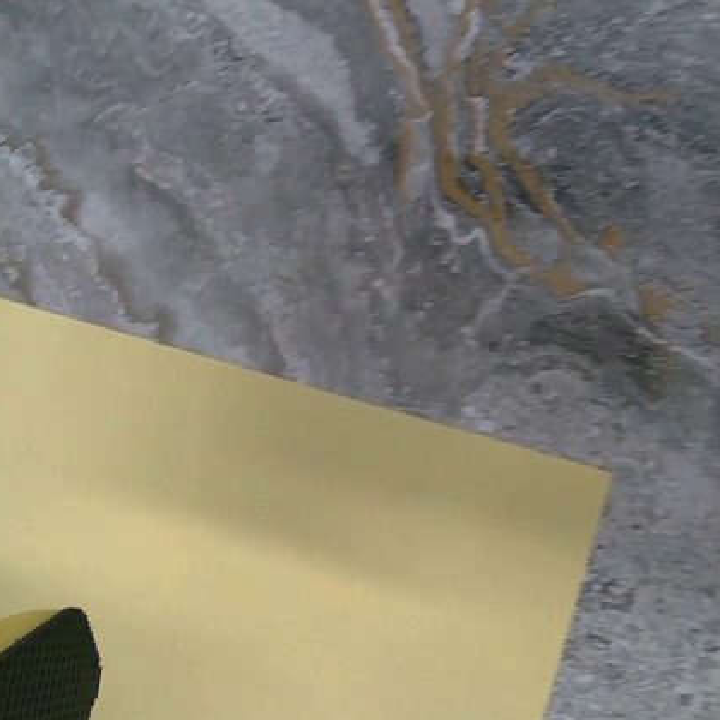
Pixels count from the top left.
what sideways move puts the gripper in line with the yellow paper sheet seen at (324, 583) in mm?
Answer: Left by 16mm.
how far till the fingertips are even with the yellow paper sheet
I need it in mm.
Answer: 27mm.
